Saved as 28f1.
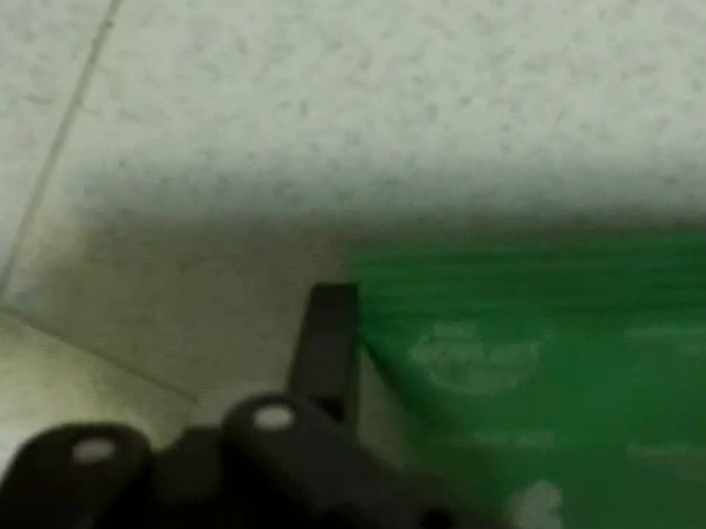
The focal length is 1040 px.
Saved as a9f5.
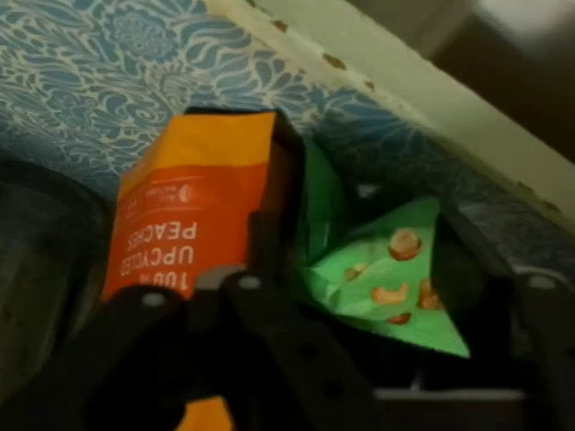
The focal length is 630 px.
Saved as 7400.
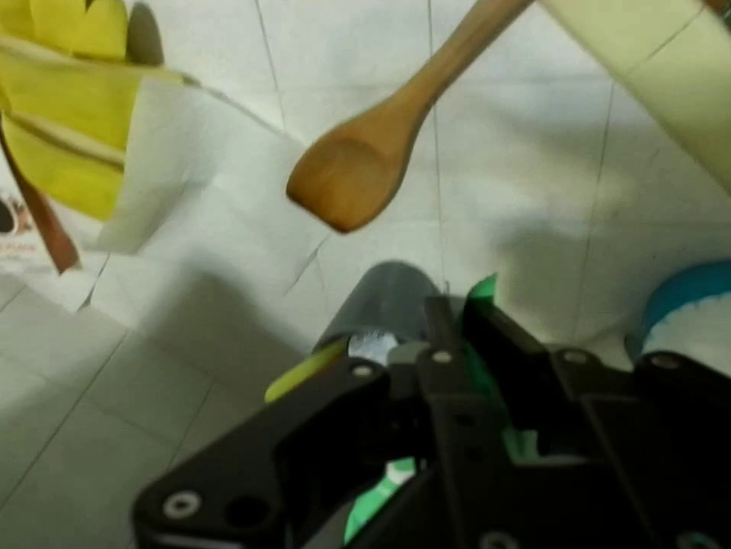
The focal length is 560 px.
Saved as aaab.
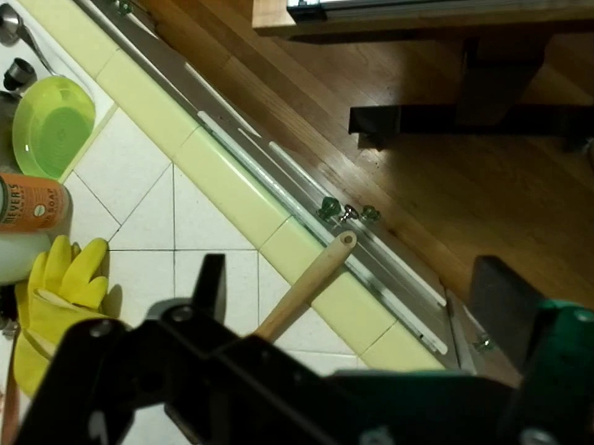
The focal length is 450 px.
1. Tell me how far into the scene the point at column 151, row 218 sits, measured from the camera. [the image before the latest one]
439mm.
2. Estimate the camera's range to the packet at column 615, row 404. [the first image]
154mm.
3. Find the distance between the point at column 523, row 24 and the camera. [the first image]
146mm.
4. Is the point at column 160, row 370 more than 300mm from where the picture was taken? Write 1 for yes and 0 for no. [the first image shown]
0
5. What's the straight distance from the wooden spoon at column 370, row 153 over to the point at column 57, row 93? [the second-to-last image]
207mm.
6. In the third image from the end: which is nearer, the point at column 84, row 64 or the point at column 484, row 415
The point at column 484, row 415.
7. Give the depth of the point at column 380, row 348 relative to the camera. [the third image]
378mm.
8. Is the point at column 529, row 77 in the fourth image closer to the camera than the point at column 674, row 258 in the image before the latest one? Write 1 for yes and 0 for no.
0
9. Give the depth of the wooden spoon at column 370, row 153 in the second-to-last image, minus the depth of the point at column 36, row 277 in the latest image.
-135mm.
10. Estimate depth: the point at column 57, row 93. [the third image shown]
359mm.
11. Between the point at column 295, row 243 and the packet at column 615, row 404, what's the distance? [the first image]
55mm.
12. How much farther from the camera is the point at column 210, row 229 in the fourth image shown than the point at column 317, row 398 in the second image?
429mm.
